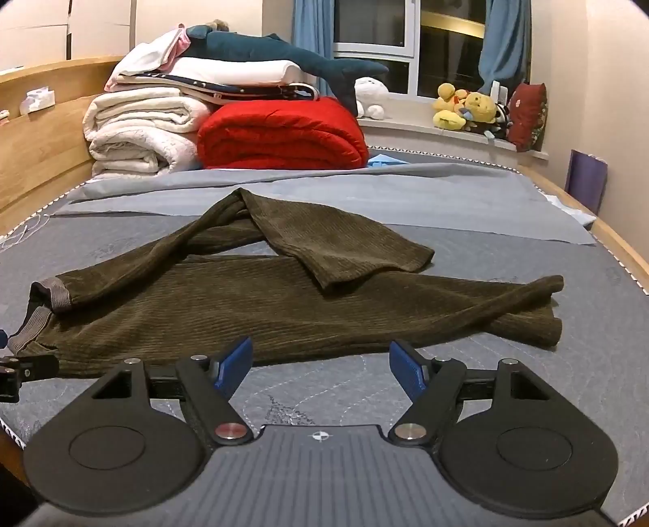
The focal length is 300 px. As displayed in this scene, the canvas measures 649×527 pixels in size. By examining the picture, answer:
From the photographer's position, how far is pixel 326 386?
1.042 ft

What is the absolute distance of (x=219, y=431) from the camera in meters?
0.06

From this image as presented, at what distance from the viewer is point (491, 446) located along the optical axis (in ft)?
0.16

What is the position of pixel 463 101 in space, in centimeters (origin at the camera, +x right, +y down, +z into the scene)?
(69.7, -86.3, 126.6)

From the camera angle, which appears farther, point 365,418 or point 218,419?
point 365,418

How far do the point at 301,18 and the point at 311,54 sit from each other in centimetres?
93.5

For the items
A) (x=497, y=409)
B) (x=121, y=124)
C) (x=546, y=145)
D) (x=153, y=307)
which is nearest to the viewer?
(x=497, y=409)

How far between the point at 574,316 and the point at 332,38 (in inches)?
79.87

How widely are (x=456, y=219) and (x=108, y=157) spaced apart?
127.6 centimetres

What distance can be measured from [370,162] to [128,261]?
0.84 m

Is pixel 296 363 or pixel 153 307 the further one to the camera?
pixel 153 307

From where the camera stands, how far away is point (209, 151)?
93.2 cm

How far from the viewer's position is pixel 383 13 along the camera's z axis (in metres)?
1.56

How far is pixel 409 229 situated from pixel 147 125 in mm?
985

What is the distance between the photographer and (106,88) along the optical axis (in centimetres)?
84.8

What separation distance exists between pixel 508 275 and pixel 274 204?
51.9 centimetres

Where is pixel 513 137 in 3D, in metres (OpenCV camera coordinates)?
(0.949, -0.678, 1.230)

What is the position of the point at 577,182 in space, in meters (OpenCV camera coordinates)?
(1.139, -0.403, 0.990)

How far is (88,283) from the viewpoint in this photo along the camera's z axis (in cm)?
42.7

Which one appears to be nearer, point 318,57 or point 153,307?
point 153,307

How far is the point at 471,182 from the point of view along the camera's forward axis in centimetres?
93.2

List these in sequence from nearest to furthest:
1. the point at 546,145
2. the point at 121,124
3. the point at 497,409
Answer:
1. the point at 497,409
2. the point at 121,124
3. the point at 546,145

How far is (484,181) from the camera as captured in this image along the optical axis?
95.4 cm
